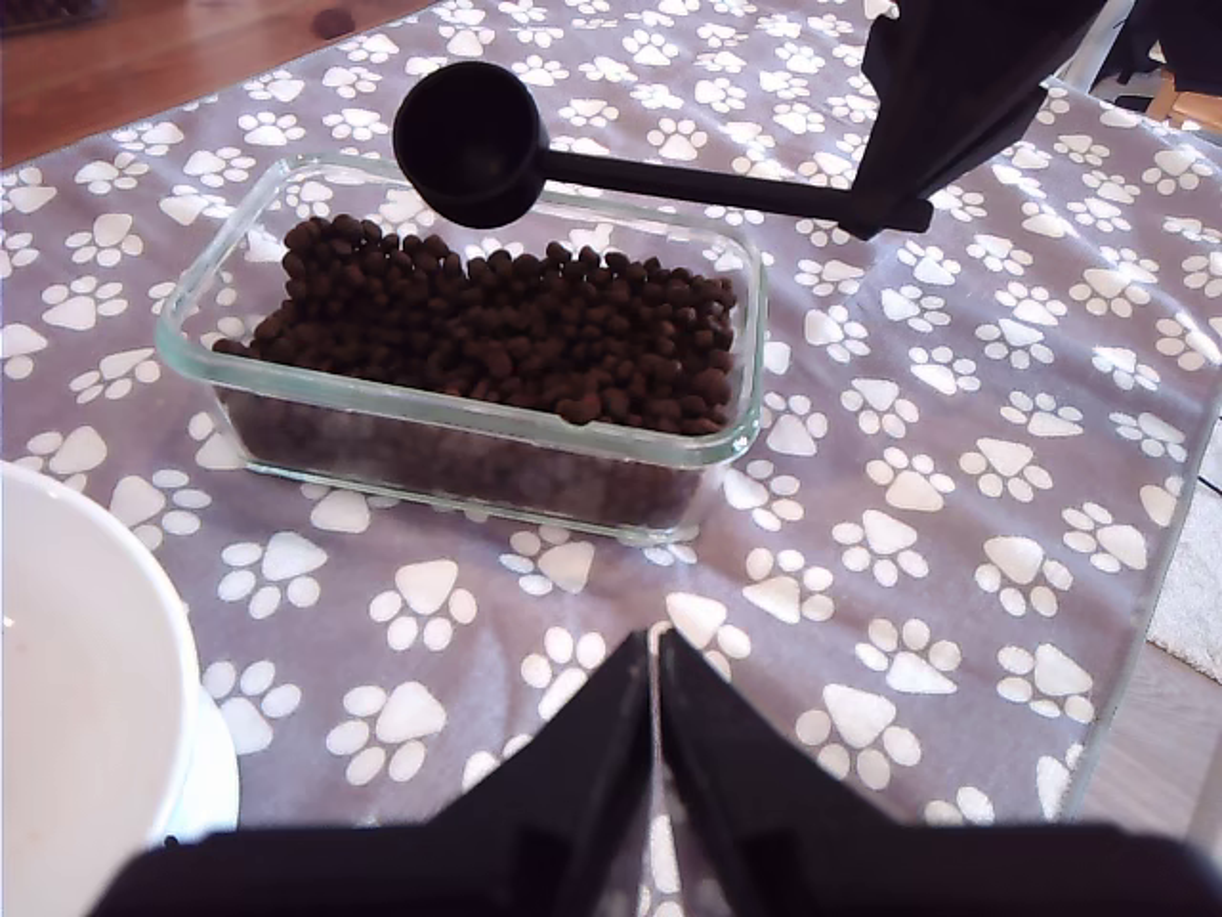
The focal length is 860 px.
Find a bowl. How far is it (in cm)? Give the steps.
Pixel: (634, 486)
Opposite edges: (176, 288), (758, 396)
Apparent span = √((758 - 176)² + (396 - 288)²) = 592 px
Actual span ≈ 18.3 cm
Depth = focal length × actual span / apparent span = 860 × 18.3 / 592 = 26.6 cm
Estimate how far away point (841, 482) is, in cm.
32.8
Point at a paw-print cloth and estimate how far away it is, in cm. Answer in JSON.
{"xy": [923, 572], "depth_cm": 30.5}
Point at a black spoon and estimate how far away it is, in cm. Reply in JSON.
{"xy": [472, 151], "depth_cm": 26.7}
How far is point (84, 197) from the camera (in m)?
0.387
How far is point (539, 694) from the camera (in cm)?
26.0
